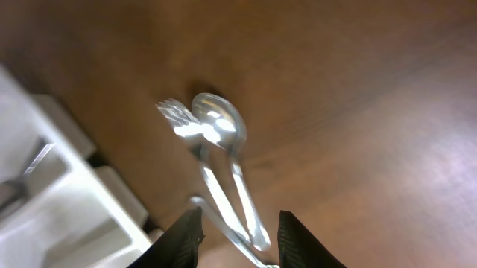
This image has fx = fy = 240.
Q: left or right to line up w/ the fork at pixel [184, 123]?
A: Measured against the claw, the fork at pixel [184, 123] lies left.
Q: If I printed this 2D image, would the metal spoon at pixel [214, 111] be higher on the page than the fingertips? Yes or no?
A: Yes.
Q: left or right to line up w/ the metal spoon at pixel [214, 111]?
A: Measured against the claw, the metal spoon at pixel [214, 111] lies left.
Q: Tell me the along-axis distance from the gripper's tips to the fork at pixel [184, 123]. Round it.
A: The approach-axis offset between the TCP and the fork at pixel [184, 123] is 17 cm.
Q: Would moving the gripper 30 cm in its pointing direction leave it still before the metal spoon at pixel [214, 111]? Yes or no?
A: No.
